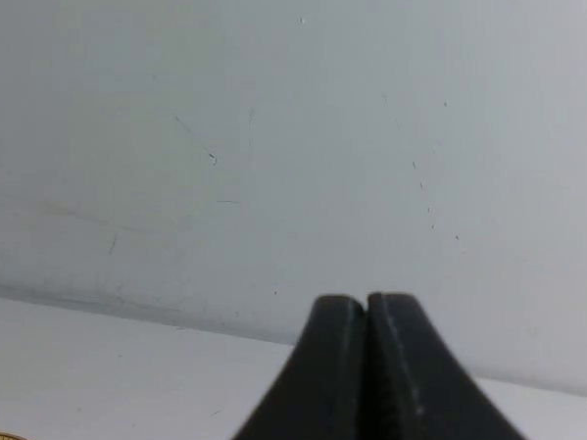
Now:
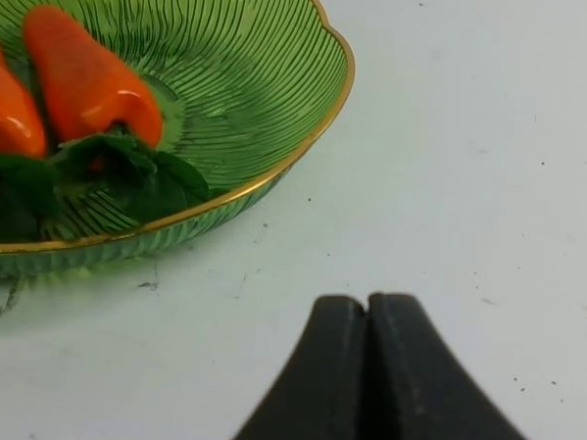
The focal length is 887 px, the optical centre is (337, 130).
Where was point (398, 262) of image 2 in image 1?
out of view
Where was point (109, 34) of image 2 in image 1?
out of view
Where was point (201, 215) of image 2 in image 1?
out of view
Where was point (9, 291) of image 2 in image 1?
out of view
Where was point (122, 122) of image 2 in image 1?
out of view
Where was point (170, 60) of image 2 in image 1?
out of view
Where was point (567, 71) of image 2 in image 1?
out of view
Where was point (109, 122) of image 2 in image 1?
out of view
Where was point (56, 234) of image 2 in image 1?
out of view
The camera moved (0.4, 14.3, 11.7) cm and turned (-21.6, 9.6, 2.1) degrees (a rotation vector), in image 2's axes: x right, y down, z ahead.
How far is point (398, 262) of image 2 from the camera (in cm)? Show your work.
Same point in image 1: out of view, so can't triangulate
Depth ≈ 34.4 cm
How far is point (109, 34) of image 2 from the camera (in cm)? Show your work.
Same point in image 1: out of view, so can't triangulate
Depth ≈ 45.8 cm
